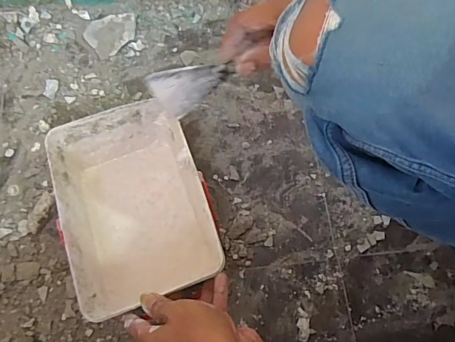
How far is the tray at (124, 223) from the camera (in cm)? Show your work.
Edge pixels: (87, 116), (137, 308)
Physical size ~ 25.9 cm
Apparent size = sqrt((137 - 87)**2 + (308 - 116)**2) = 198 px
Focal length ~ 410 px
Depth = focal length * physical size / apparent size = 410 * 25.9 / 198 = 53.6 cm
